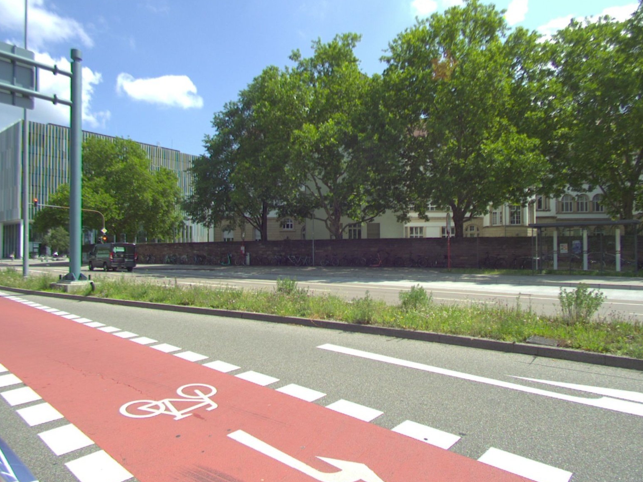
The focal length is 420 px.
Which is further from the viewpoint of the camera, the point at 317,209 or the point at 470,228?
the point at 470,228

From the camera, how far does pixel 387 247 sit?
32338 mm

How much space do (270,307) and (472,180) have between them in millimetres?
20378

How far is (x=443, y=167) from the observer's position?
86.8 ft

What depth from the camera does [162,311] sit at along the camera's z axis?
9.49 metres

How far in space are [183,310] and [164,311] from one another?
0.49 meters

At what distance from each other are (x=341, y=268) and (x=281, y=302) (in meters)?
24.7

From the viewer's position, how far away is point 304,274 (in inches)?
1084

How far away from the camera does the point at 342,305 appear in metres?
8.04

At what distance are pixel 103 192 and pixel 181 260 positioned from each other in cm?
1372

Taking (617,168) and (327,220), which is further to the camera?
(327,220)

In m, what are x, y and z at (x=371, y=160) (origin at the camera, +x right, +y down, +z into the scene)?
(3.15, -4.85, 25.88)

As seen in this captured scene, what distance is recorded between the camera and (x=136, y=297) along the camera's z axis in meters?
10.7

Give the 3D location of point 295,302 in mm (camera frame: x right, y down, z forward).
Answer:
(-584, 1366, 9480)

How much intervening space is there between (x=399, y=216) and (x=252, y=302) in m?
31.2

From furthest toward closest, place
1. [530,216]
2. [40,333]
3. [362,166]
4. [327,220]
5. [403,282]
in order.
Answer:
[530,216] > [327,220] > [362,166] > [403,282] > [40,333]

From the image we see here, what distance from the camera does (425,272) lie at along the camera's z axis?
2632 cm

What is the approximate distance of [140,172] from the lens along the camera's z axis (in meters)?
50.0

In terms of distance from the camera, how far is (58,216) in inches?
1909

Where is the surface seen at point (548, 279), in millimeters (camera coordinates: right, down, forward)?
(10111, 1690, 18464)

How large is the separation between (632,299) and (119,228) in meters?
53.9

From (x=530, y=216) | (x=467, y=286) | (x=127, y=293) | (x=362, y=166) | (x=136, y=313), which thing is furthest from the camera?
(x=530, y=216)
